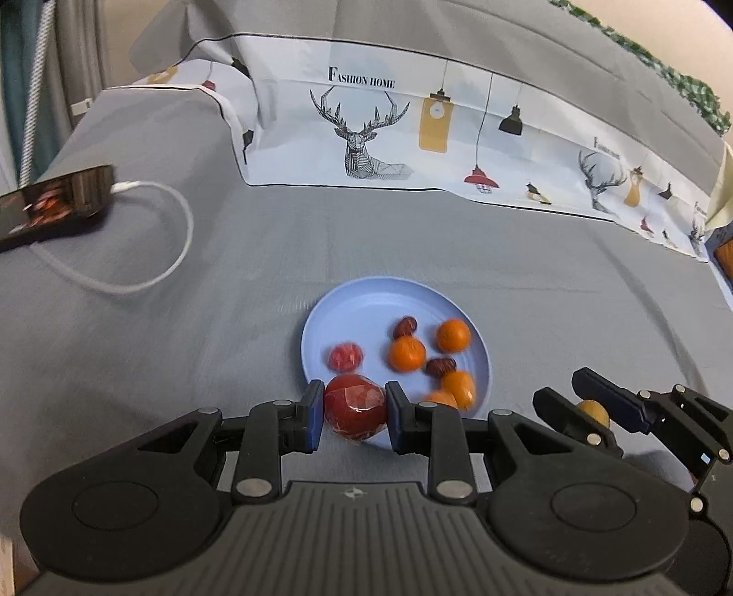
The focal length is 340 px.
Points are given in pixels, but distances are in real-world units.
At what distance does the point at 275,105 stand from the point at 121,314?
18.13 inches

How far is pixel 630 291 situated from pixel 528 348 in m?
0.343

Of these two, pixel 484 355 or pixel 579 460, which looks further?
pixel 484 355

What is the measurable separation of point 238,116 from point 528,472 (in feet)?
1.808

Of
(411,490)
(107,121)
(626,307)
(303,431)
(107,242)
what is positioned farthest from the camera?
(626,307)

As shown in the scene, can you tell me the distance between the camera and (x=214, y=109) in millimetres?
368

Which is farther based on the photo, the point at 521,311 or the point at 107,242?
the point at 521,311

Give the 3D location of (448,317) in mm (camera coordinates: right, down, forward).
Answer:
(105, 13, 380)

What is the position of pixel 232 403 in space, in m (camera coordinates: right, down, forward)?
(-0.112, 0.088, 0.285)

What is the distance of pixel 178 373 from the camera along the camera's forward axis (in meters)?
0.261

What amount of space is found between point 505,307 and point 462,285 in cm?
6.8

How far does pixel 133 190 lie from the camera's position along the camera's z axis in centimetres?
22.9

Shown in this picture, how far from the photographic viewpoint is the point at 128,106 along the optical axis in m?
0.298

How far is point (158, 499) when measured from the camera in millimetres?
50

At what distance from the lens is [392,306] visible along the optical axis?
0.385 meters

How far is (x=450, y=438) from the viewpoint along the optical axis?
0.265 feet

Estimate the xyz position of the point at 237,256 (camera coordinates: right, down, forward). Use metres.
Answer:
(-0.146, -0.060, 0.394)

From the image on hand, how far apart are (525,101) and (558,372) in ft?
1.766

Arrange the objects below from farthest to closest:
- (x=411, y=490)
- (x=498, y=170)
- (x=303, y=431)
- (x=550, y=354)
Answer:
(x=498, y=170) > (x=550, y=354) > (x=303, y=431) > (x=411, y=490)

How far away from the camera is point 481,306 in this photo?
42.2cm

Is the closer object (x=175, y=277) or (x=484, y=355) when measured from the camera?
(x=175, y=277)

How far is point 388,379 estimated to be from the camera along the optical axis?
13.05 inches

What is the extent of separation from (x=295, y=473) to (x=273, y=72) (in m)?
0.586
